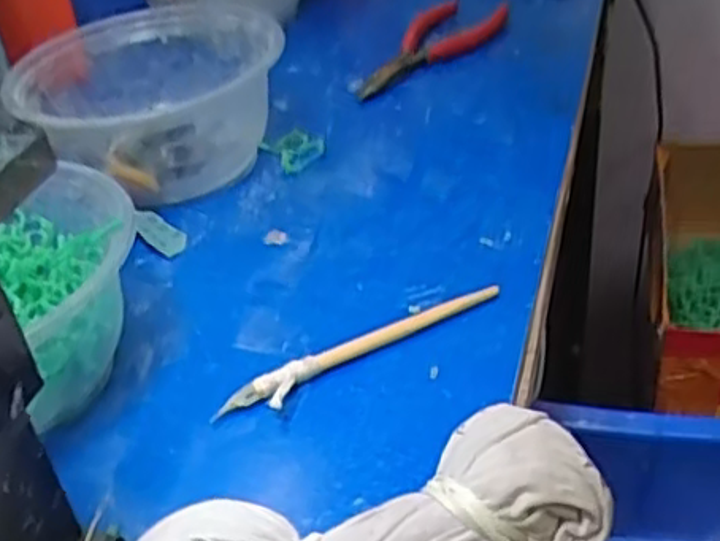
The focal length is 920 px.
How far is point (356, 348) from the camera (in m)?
0.339
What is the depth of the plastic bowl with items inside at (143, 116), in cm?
46.8
